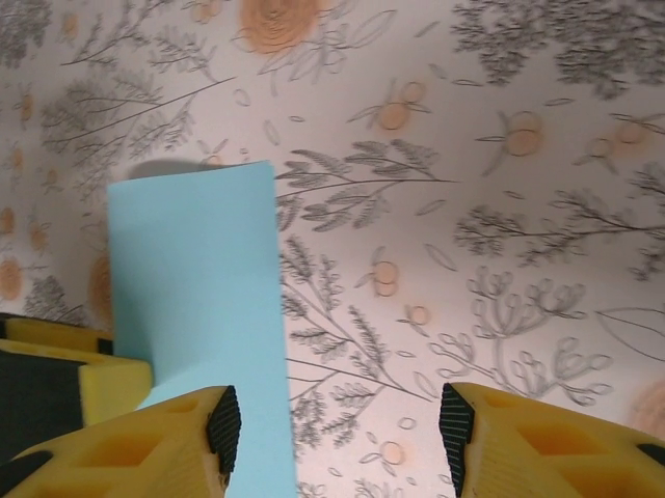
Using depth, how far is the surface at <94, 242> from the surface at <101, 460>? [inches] 7.9 in
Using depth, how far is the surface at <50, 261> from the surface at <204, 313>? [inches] 5.1 in
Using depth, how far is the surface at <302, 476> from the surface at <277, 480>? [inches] 0.5 in
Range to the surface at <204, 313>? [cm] 19.7 cm
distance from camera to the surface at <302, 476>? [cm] 17.3 cm
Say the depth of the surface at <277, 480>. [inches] 7.0 in
